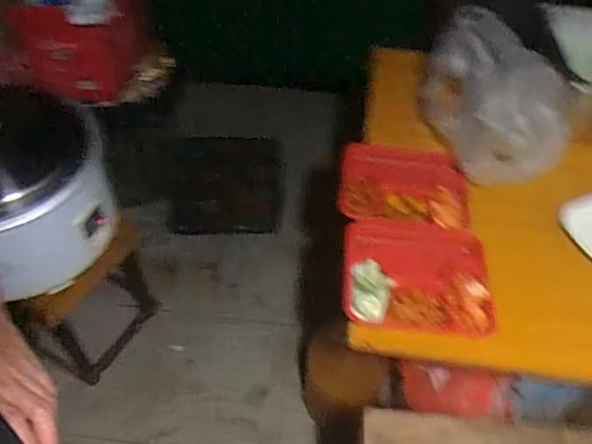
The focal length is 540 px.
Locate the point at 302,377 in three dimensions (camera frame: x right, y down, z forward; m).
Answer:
(0.018, 0.420, 1.455)

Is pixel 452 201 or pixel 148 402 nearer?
pixel 452 201

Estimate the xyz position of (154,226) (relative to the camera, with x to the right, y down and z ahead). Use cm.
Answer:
(-44.8, 1.5, 170.5)

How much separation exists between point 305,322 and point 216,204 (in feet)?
1.574

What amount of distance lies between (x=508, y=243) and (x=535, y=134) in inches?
7.55

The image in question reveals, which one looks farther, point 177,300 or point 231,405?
point 177,300

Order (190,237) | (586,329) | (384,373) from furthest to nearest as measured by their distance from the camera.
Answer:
(190,237) > (384,373) > (586,329)

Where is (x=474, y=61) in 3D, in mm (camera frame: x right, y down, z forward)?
(316, -283, 949)

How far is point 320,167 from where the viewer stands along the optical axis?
1.567 meters

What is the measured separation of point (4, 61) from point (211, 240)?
73.3 centimetres

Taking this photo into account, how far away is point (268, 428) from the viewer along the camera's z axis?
1384 millimetres

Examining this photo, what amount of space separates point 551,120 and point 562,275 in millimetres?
265

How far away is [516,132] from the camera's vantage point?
916 millimetres

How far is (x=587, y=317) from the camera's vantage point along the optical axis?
2.898 feet

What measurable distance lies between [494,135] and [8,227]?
32.91 inches

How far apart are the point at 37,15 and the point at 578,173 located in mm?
1190

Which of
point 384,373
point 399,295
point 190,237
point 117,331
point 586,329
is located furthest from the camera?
point 190,237

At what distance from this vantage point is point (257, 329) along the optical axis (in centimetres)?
154.6

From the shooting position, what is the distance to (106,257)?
51.98 inches

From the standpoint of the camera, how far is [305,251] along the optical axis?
1661mm

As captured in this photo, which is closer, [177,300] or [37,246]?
[37,246]

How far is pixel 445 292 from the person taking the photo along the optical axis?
784 mm

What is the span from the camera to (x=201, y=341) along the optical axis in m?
1.518
